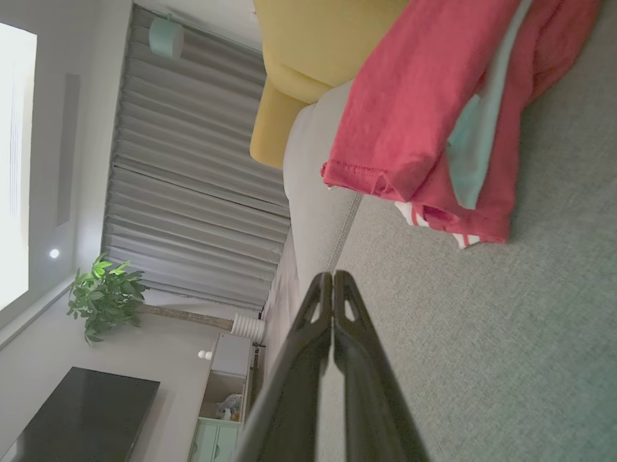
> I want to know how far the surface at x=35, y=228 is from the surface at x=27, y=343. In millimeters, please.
1051 millimeters
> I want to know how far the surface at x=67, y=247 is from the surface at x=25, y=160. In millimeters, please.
1261 millimeters
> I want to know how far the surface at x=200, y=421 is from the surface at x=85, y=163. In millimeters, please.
2914 millimeters
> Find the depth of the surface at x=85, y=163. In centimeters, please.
351.7 centimeters
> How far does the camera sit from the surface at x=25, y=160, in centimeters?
272.3 centimeters
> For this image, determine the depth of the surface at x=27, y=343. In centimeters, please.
281.1 centimeters
